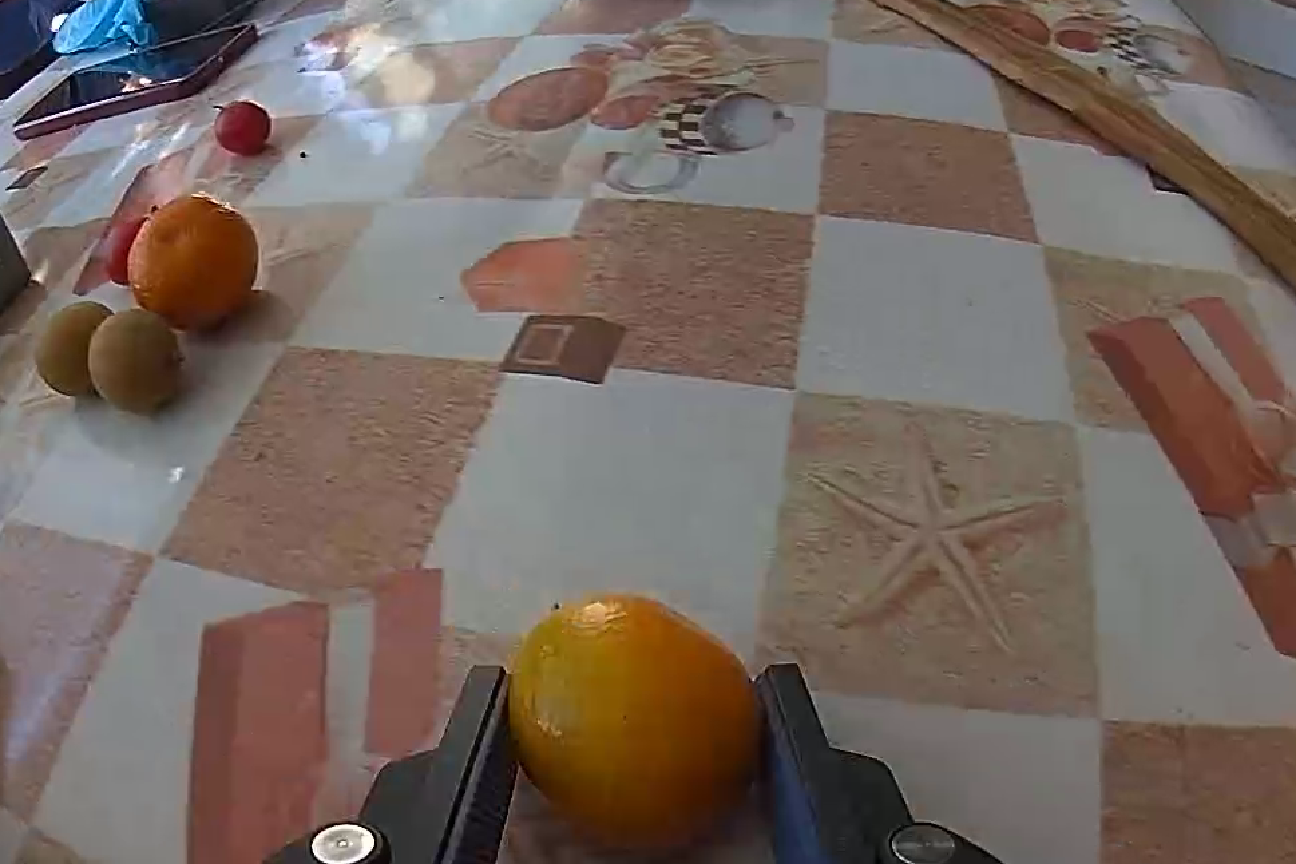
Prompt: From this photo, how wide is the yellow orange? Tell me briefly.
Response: 3.3 cm wide.

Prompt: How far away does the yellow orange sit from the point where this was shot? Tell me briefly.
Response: The camera is 10.0 cm from the yellow orange.

